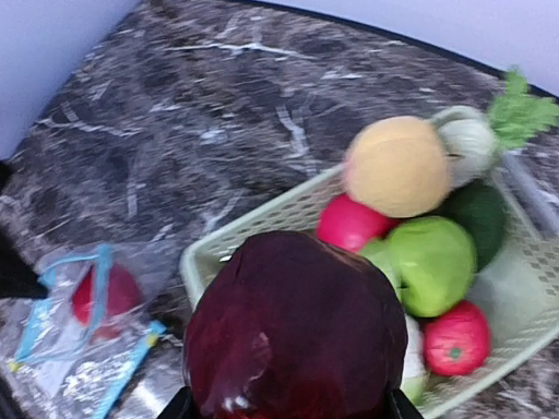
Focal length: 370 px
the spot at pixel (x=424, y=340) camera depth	256 mm
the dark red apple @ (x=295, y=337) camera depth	81 mm
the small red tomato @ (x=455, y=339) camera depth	248 mm
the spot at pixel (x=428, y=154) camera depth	239 mm
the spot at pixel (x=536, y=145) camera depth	356 mm
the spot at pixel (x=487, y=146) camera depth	257 mm
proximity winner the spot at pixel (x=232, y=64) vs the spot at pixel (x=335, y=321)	the spot at pixel (x=335, y=321)
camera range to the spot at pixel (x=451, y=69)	419 mm
